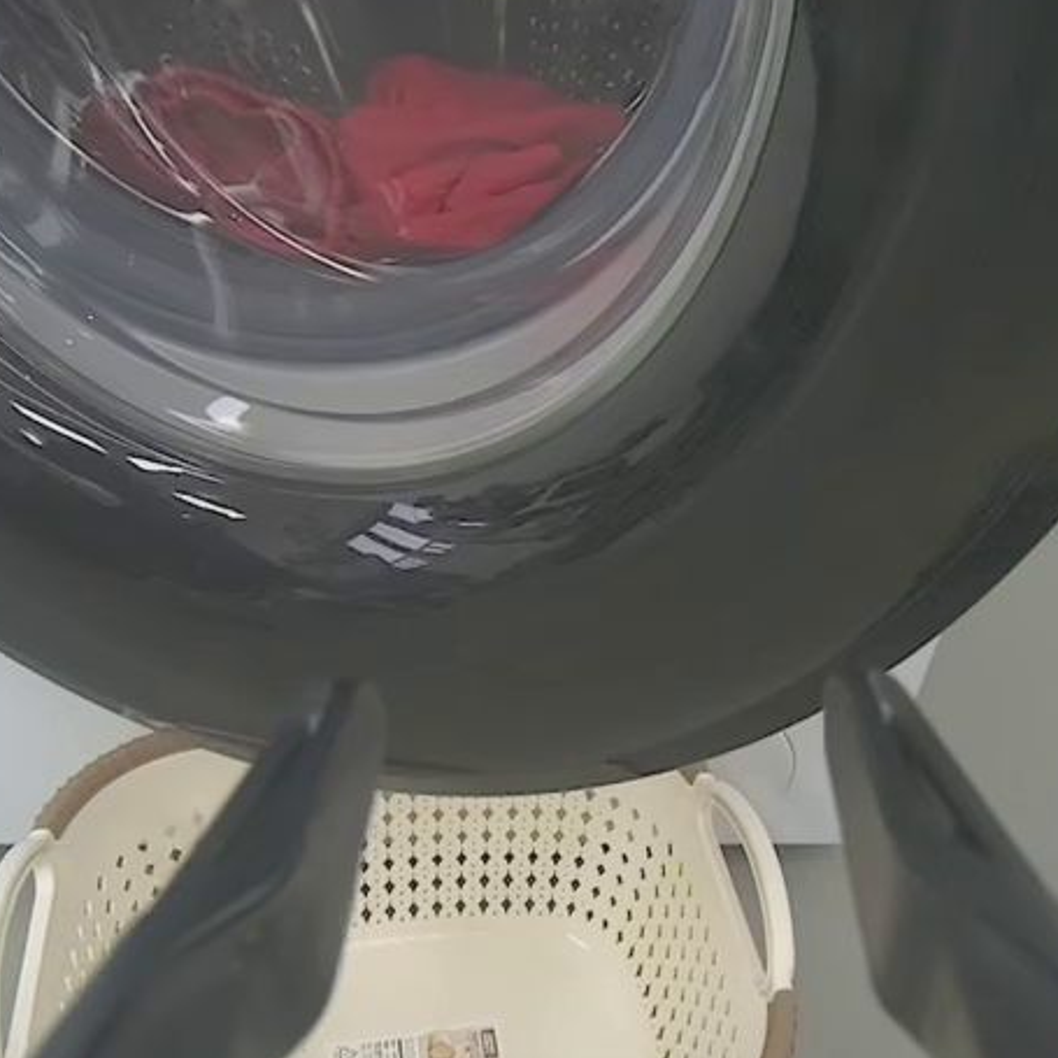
### Please say whether the red garment at [470, 143] is narrow enough for gripper fingers that open to 15 centimeters. Write 1 for yes and 0 for no.
1

### Relative to the red garment at [470, 143], where is the washing machine at [284, 201] along the camera's left/right, up/down and forward/back axes? Use cm.
8.0 centimeters left, then 1.9 centimeters down, then 1.2 centimeters forward.

